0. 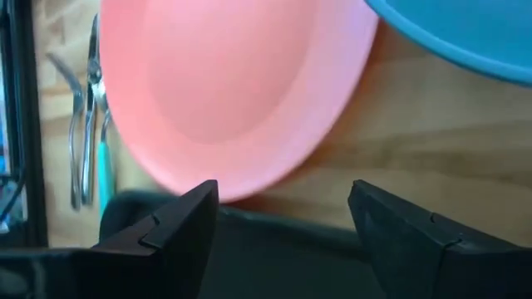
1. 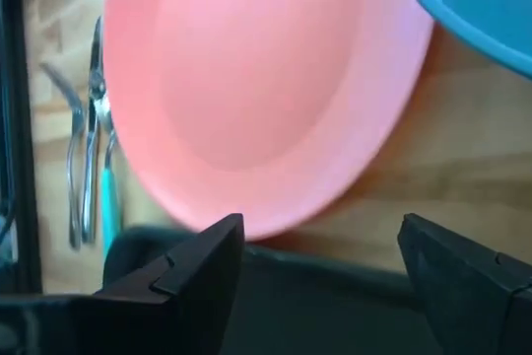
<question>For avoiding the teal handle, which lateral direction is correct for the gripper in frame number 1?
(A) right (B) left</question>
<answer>A</answer>
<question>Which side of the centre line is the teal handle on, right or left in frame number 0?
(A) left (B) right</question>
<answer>A</answer>
